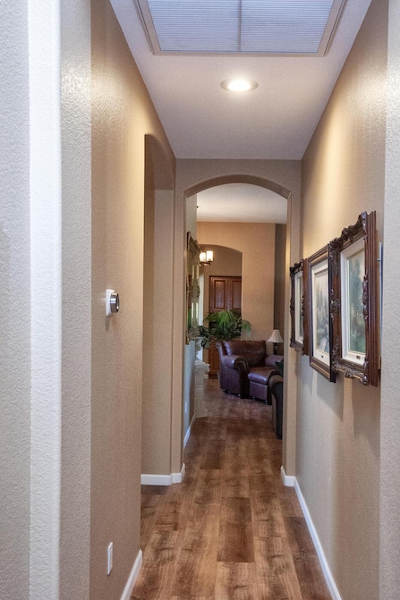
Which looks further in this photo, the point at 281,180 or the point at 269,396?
the point at 269,396

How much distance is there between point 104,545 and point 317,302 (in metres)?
1.68

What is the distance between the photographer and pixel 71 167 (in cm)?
142

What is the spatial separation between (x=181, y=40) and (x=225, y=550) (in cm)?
278

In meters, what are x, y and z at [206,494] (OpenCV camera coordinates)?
(0.05, 1.54, 4.23)

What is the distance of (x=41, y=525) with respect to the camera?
1.32 metres

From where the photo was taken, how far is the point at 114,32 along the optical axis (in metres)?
2.26

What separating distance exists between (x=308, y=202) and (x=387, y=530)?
2899mm

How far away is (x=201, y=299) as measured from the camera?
11.0 metres

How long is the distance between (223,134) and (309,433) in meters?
2.16

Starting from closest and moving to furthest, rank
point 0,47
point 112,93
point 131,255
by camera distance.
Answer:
1. point 0,47
2. point 112,93
3. point 131,255

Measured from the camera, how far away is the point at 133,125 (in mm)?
2684

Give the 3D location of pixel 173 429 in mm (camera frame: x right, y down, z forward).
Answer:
(-225, 1093, 4527)

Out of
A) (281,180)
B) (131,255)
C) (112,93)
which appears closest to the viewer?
(112,93)

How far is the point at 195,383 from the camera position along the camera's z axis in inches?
264

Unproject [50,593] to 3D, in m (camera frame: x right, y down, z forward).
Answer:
(-0.37, 0.72, 1.31)

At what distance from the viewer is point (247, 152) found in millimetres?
4283

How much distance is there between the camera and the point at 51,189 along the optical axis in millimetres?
1327

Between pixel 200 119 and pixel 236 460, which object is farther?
pixel 236 460

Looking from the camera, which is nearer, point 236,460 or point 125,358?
point 125,358

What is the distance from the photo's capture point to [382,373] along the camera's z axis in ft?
5.06

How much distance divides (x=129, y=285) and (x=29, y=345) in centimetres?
125

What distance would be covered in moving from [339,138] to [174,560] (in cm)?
251
